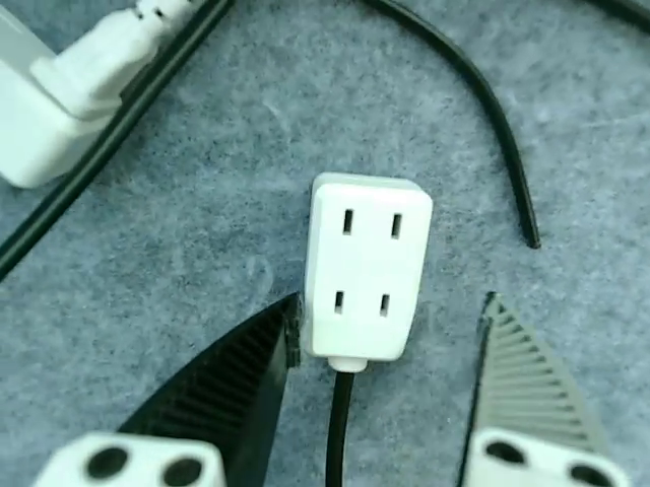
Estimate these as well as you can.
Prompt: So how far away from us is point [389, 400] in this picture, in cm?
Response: 15.4 centimeters

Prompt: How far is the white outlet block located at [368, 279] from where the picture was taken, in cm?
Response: 11.4 centimeters

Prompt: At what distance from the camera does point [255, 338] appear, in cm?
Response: 10.8 centimeters

